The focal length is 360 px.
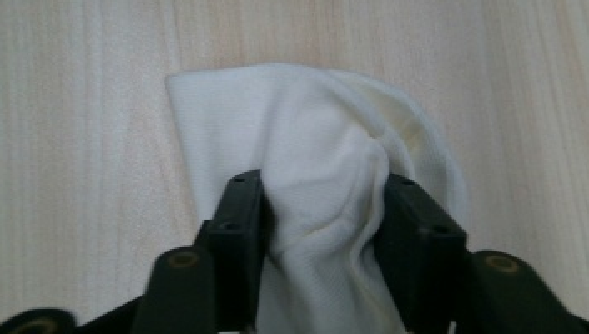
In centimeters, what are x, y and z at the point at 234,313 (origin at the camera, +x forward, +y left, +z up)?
(6.9, 1.2, -2.8)

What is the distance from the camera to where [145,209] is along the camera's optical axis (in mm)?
113

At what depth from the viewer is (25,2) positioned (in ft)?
0.386

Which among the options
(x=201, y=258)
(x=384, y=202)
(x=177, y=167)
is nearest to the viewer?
(x=201, y=258)

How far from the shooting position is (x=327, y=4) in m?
0.124

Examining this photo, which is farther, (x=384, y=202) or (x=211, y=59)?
(x=211, y=59)

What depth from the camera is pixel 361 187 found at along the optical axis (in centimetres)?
9.2

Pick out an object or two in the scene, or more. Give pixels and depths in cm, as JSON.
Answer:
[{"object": "white cloth", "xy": [306, 156], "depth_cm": 9.4}]

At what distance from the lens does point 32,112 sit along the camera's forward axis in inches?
4.50

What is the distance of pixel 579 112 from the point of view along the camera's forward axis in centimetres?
12.4

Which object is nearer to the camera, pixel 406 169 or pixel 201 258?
pixel 201 258

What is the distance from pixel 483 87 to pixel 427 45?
0.023 metres

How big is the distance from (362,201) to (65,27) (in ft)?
0.364

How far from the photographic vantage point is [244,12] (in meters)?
0.122

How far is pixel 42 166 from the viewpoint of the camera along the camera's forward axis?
11.3 centimetres

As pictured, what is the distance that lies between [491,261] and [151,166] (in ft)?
0.317

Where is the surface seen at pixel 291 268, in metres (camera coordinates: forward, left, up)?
(0.087, 0.001, -0.024)

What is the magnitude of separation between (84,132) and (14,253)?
4.3 centimetres
